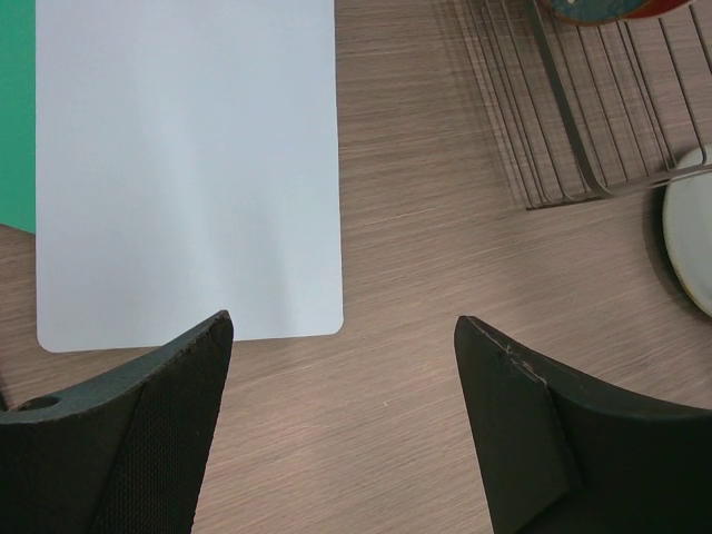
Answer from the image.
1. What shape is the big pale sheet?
Rectangular with rounded corners
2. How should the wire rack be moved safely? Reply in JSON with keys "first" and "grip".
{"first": "take out anything resting in it", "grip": "hold the sturdy frame and keep it level"}
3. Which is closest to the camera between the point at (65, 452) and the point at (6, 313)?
The point at (65, 452)
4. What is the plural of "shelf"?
Shelves
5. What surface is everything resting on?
Things are resting on a brownish surface with a wood-grain look.
